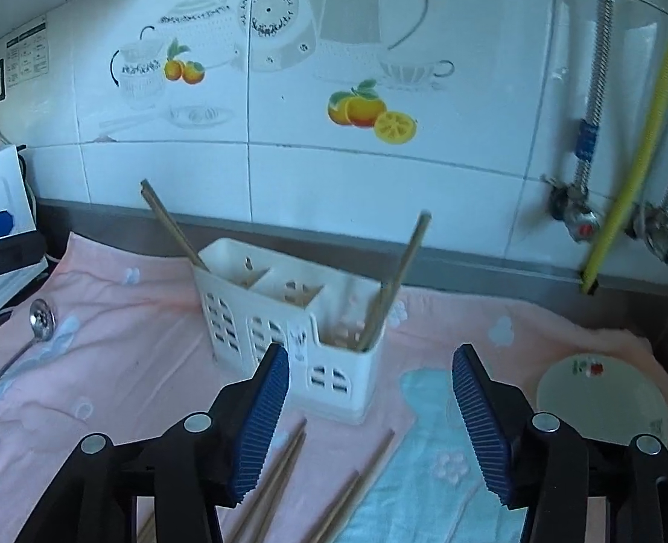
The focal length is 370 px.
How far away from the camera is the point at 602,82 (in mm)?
258

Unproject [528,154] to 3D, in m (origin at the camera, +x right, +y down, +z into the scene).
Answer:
(0.214, -0.130, 0.356)

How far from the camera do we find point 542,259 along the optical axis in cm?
41.8

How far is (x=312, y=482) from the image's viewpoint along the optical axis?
1.011 feet

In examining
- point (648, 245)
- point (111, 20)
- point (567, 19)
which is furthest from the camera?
point (111, 20)

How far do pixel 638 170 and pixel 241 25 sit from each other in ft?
1.58

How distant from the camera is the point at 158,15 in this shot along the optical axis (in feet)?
1.17

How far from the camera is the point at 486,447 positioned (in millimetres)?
80

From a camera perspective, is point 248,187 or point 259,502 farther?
point 248,187

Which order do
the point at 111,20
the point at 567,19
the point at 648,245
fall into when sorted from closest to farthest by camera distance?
the point at 567,19 < the point at 648,245 < the point at 111,20

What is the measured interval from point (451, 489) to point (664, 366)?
15.65 inches

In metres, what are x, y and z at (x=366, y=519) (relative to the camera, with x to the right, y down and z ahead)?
(0.024, 0.220, 0.276)

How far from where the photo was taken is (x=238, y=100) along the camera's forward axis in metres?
0.40

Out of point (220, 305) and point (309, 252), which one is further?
point (309, 252)

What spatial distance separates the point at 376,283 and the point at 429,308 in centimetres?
14.2

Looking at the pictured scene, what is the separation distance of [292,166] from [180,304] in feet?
0.83

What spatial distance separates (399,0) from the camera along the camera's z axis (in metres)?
0.30

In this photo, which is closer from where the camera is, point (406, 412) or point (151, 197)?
point (151, 197)

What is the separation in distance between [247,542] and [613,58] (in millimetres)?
598

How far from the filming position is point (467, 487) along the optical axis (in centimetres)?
29.7

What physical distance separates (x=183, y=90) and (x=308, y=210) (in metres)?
0.23

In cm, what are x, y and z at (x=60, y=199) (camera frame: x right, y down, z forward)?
(-53.1, -13.0, 56.2)

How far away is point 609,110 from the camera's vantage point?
0.980 ft
